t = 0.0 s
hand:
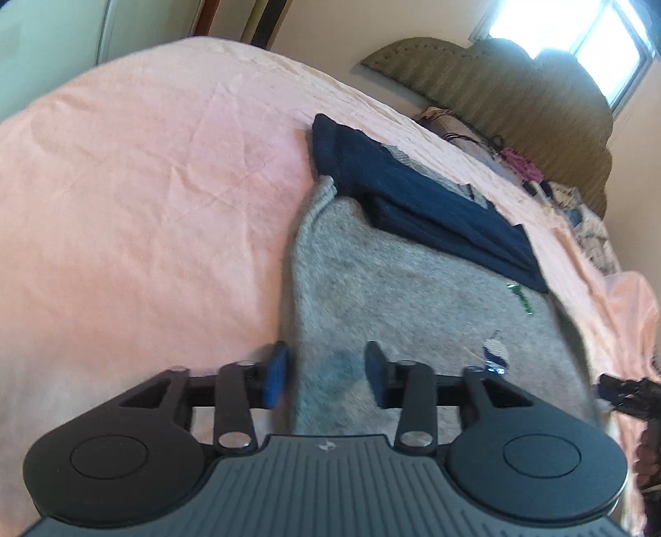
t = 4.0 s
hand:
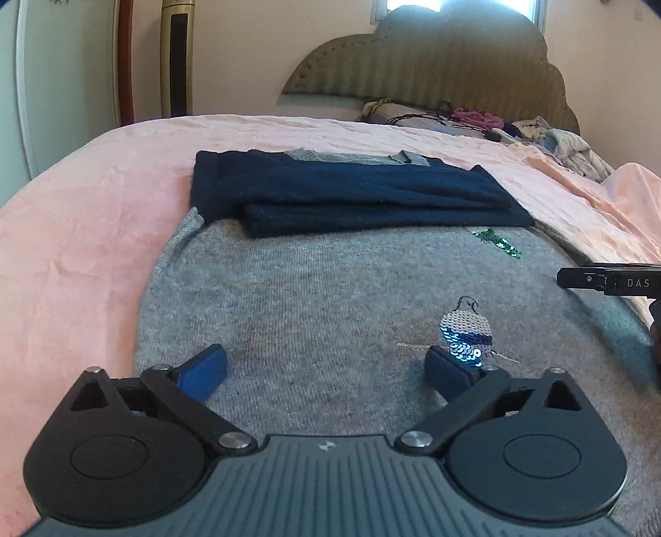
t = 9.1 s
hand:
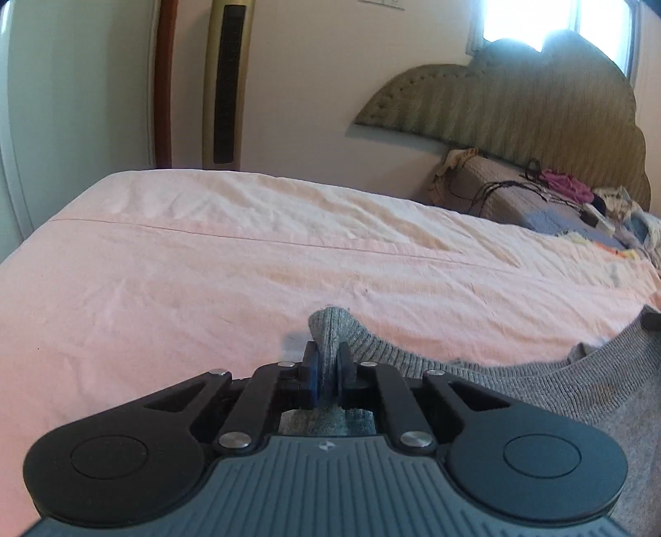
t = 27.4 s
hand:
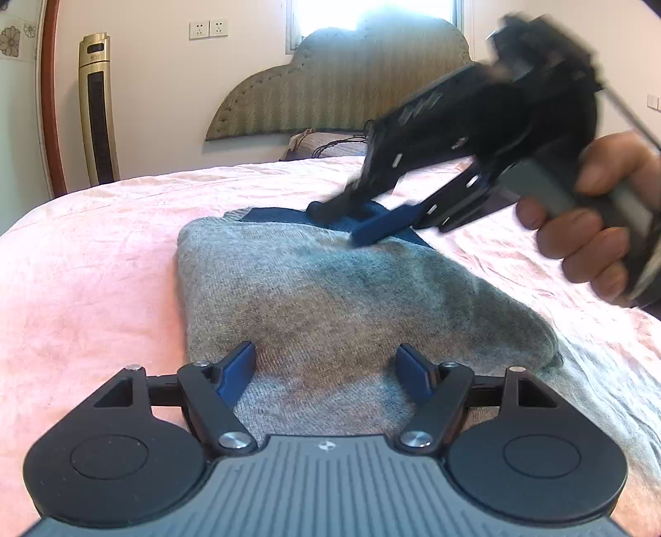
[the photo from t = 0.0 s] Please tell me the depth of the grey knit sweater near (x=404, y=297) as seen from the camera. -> From the lens, the grey knit sweater near (x=404, y=297) is about 231mm away.
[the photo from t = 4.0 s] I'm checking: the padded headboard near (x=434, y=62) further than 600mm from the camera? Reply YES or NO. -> YES
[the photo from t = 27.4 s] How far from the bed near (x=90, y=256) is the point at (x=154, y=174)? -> The distance from the point at (x=154, y=174) to the bed near (x=90, y=256) is 1131mm.
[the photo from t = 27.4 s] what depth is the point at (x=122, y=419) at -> The camera sees the point at (x=122, y=419) at a depth of 58mm.
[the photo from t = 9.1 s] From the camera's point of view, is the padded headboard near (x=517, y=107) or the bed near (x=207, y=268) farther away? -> Given the bed near (x=207, y=268) and the padded headboard near (x=517, y=107), the farther one from the lens is the padded headboard.
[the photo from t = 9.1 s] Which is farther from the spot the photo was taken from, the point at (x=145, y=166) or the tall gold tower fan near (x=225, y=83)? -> Of the two, the point at (x=145, y=166) and the tall gold tower fan near (x=225, y=83), the farther is the point at (x=145, y=166).
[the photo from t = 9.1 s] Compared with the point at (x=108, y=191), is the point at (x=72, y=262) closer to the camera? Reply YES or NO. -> YES
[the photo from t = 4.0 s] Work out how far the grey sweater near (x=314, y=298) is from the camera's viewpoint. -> The depth at the grey sweater near (x=314, y=298) is 183mm.
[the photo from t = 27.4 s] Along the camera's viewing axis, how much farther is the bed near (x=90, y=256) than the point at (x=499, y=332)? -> Compared with the point at (x=499, y=332), the bed near (x=90, y=256) is farther from the lens by 120mm.
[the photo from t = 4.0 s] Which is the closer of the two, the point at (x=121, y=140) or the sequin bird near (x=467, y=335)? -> Measured from the camera, the closer of the point at (x=121, y=140) and the sequin bird near (x=467, y=335) is the sequin bird near (x=467, y=335).
